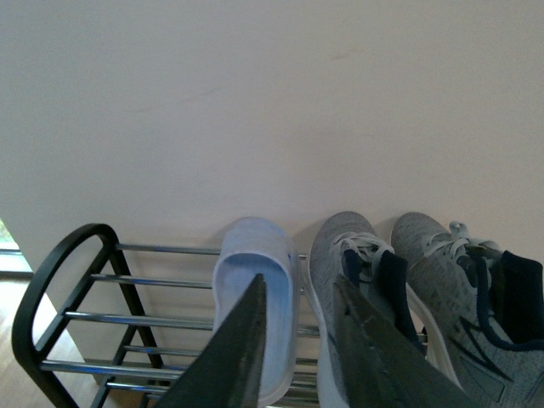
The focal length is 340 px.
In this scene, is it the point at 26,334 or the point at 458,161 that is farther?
the point at 458,161

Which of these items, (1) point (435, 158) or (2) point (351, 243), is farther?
(1) point (435, 158)

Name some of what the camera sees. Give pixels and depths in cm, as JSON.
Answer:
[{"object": "rack", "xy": [51, 272], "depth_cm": 33.0}]

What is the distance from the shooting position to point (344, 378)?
0.282ft

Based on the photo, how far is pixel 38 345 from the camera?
1.079 ft

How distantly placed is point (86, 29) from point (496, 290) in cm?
45.9

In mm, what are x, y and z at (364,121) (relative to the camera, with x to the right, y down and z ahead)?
(102, -96, 377)

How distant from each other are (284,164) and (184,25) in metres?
0.182

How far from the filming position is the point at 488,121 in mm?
368

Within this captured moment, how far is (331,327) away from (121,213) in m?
0.336

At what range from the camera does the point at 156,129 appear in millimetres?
398

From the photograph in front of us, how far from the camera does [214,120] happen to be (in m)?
0.387

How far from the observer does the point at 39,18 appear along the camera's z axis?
1.110 feet

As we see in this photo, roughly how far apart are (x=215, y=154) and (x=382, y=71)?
207mm

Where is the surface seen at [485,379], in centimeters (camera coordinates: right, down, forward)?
(15.0, 12.0, 23.5)

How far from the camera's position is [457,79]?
0.346 metres

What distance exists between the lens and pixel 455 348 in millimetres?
263
